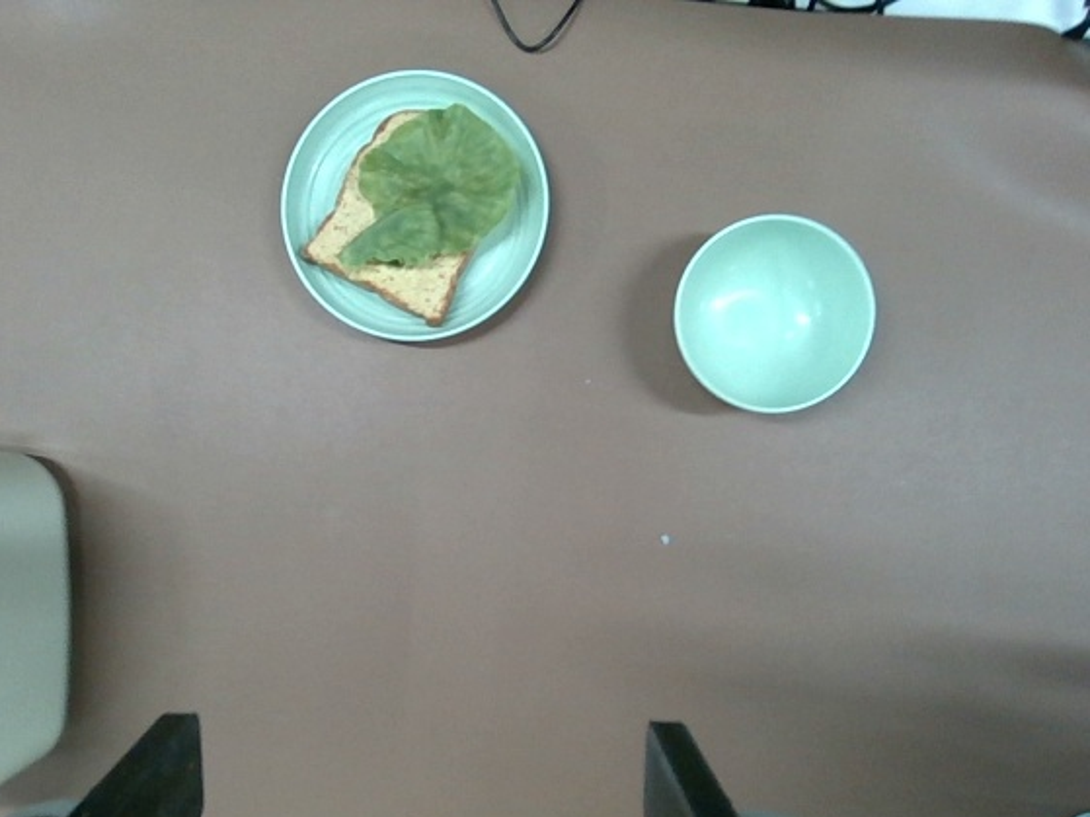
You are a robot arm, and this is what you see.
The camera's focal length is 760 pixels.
- How do I get the light-blue cup seen at [775, 307] to the location of the bread slice seen at [420, 291]? Answer in camera directions: left/right, up/down, forward/back.
(A) 26 cm to the right, 1 cm up, 0 cm forward
(B) 26 cm to the left, 1 cm up, 0 cm forward
- (B) 26 cm to the left, 1 cm up, 0 cm forward
- If the fingers spread to 33 cm, is the light-blue cup too wide for them?
(A) Yes
(B) No
- (B) No
